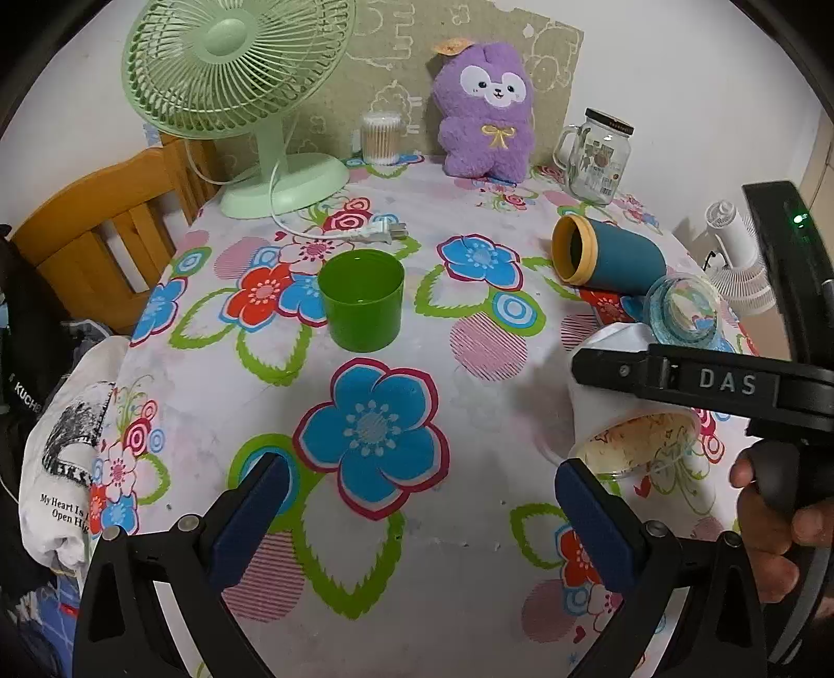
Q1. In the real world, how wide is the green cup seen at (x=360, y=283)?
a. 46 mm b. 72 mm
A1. a

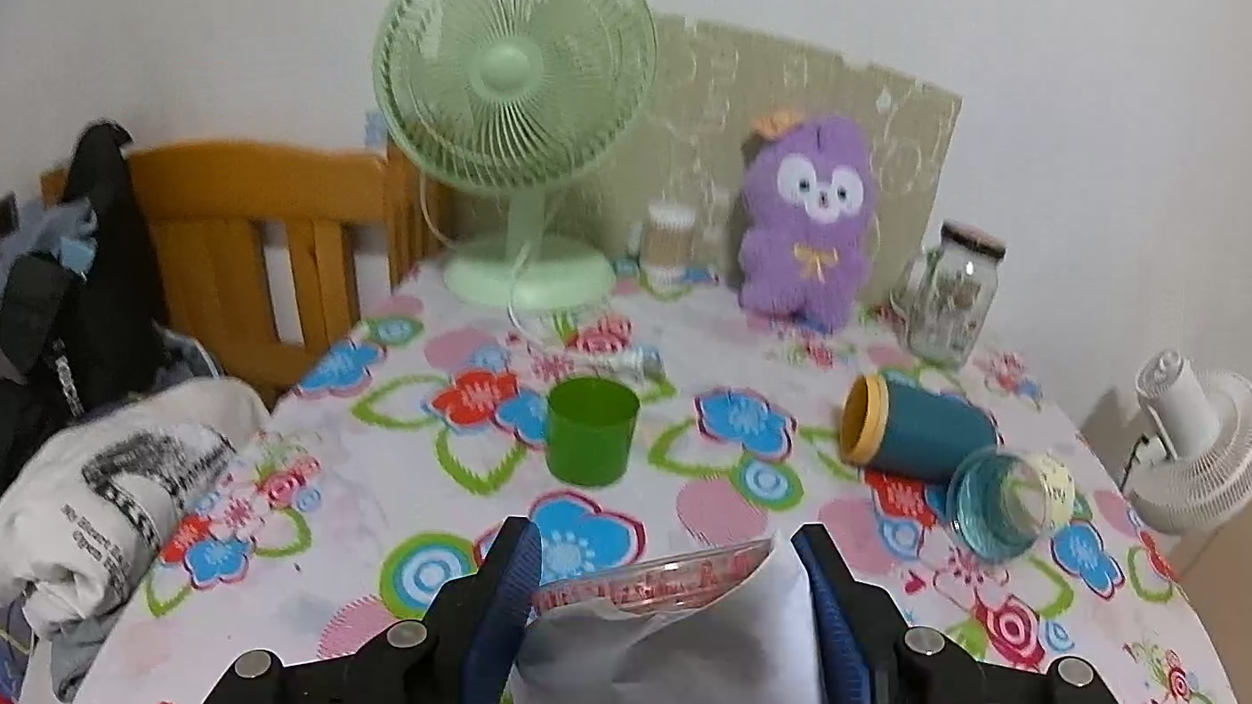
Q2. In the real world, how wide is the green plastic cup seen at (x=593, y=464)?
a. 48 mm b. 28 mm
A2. a

